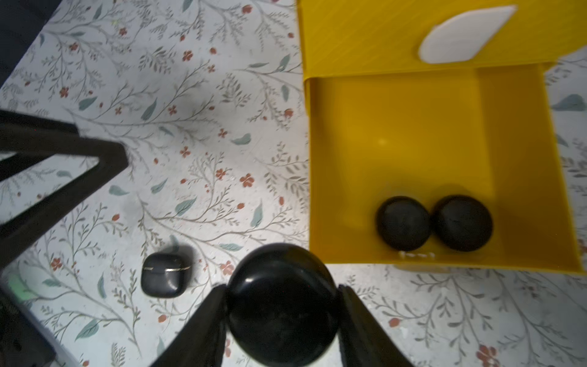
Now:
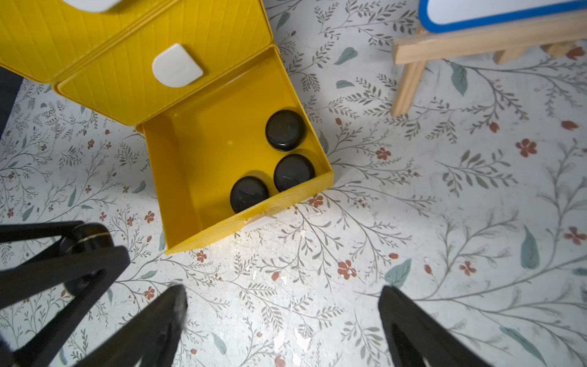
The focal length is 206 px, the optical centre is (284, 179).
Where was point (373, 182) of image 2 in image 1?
[556, 276]
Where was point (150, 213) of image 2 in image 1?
[249, 176]
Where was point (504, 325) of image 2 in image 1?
out of view
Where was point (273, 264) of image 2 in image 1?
[395, 308]
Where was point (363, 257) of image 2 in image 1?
[515, 353]
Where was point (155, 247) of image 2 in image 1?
[245, 219]
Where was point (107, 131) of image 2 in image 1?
[213, 50]
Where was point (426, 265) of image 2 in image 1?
out of view
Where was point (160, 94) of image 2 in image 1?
[386, 59]
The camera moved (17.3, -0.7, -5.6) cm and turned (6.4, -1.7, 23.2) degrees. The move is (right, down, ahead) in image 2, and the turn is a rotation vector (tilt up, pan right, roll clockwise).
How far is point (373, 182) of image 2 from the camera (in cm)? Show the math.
In image 1: (556, 276)
Lens distortion: small, but non-square pixels can throw off triangulation
Depth: about 23.4 cm
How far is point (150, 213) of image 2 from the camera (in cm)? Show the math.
In image 1: (249, 176)
Lens distortion: small
Corrected for the turn = (249, 176) rotated by (-6.4, 1.7, -23.2) degrees = (261, 211)
Shift in x = 261 - 150 = 111 px
Pixels from centre = 261 - 284 = -23 px
Depth = (focal length * move right - pixels from centre * move ahead) / shift = (206 * 17.3 - (-23) * (-5.6)) / 111 = (3563.8 - 128.8) / 111 = 3435 / 111 = 30.9 cm
